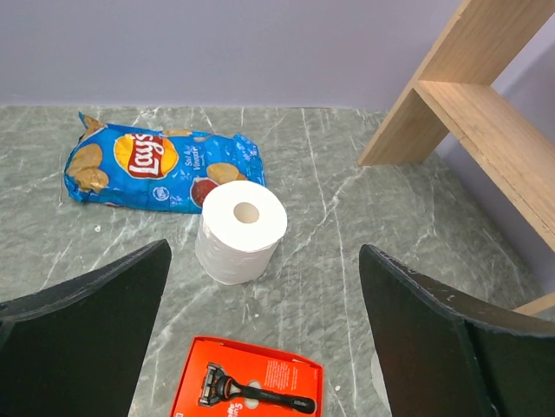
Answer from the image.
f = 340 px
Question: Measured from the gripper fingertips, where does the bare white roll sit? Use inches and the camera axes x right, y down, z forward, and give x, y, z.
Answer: (-1.5, -0.2, 12.2)

